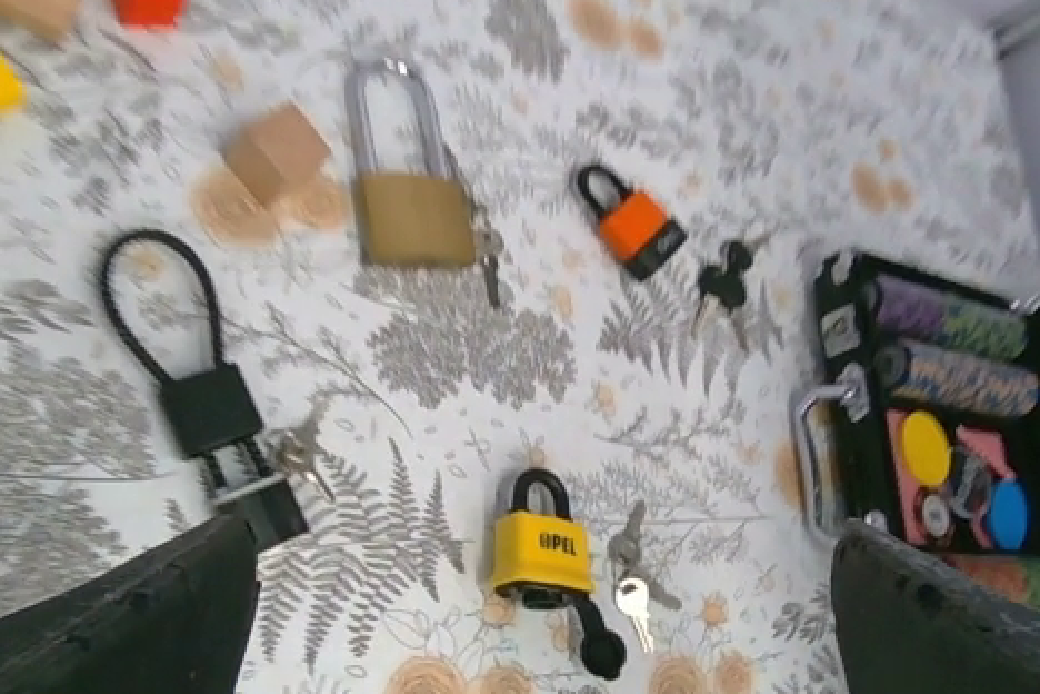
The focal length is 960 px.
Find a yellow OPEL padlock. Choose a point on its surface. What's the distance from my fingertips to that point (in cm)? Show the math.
Where the fingertips would meet: pixel (537, 538), depth ~ 14.9 cm
Yellow OPEL padlock: pixel (543, 561), depth ~ 44.1 cm
Forward = object depth - fingertip depth = 44.1 - 14.9 = 29.2 cm
Right of the fingertips ~ -0.1 cm
Down from the fingertips ~ 4.8 cm
Total distance = sqrt(forward**2 + right**2 + down**2) = sqrt(29.2**2 + (-0.1)**2 + 4.8**2) = 29.6 cm
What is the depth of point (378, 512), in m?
0.434
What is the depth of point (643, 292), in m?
0.565
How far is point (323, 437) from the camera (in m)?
0.429
